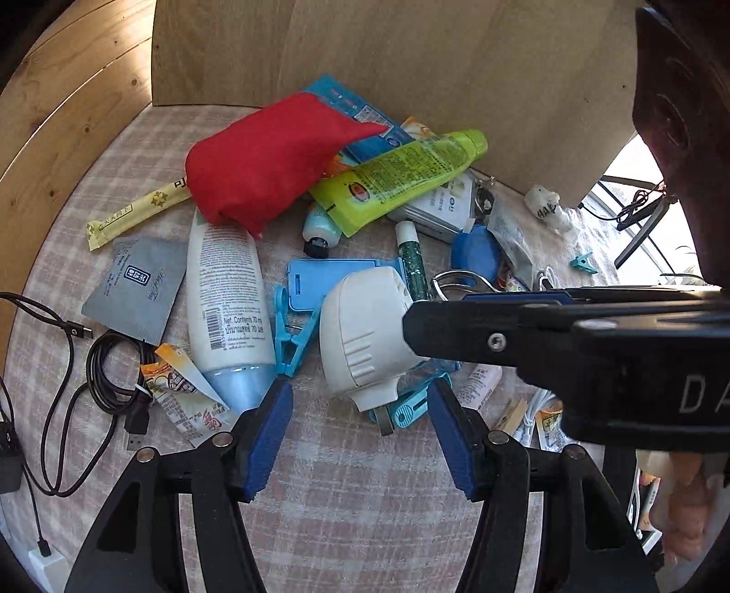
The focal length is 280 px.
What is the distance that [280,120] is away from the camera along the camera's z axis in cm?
14.6

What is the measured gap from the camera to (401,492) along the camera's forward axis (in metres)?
0.149

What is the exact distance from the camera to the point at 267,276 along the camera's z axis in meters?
0.173

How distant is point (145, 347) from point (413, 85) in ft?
0.986

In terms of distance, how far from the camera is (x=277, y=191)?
0.465 ft

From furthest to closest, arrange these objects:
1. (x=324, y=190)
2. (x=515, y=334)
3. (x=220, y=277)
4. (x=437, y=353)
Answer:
(x=324, y=190) > (x=220, y=277) > (x=437, y=353) > (x=515, y=334)

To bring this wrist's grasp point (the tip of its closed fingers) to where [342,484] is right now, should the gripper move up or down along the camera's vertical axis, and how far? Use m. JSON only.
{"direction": "down", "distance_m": 0.070}

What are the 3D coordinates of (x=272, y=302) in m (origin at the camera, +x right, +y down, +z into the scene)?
(-0.054, -0.004, 0.166)

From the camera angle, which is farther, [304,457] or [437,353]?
[304,457]

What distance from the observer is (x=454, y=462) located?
0.078 meters

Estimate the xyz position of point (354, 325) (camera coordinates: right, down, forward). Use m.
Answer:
(-0.003, 0.007, 0.123)

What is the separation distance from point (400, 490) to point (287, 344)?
0.116m

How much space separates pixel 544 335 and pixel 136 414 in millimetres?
187

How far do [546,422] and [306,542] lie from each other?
0.201 meters

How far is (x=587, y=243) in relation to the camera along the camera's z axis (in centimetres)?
29.5

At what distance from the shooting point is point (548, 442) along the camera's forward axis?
0.579 feet

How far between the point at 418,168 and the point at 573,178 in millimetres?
225

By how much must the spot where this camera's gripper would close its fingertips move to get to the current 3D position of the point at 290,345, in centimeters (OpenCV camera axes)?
(-4.0, -1.4, 2.8)

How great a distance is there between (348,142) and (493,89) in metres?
0.180

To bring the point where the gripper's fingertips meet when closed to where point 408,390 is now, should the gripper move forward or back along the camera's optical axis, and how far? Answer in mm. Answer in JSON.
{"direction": "forward", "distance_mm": 33}

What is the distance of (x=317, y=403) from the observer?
158 mm

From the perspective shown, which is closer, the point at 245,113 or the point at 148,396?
the point at 148,396

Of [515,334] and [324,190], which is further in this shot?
[324,190]

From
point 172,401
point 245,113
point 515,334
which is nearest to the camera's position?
point 515,334

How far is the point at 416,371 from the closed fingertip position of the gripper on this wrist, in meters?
0.058

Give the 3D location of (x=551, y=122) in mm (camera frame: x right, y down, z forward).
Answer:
(197, -194, 191)

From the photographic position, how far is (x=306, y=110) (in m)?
0.150
